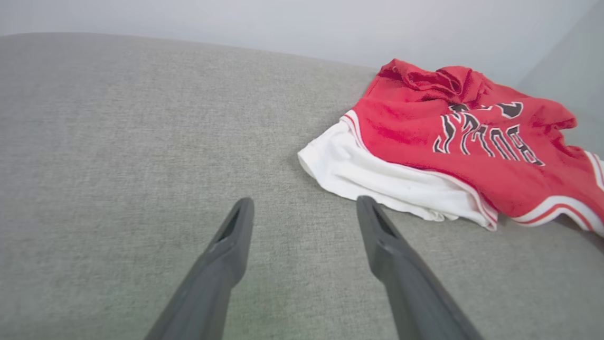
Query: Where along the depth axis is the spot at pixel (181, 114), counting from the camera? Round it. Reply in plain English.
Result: Somewhere near 9 inches.
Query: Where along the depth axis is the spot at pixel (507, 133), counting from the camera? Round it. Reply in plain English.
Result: Somewhere near 12 inches.
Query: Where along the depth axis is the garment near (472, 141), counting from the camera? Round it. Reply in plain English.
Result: Somewhere near 10 inches.
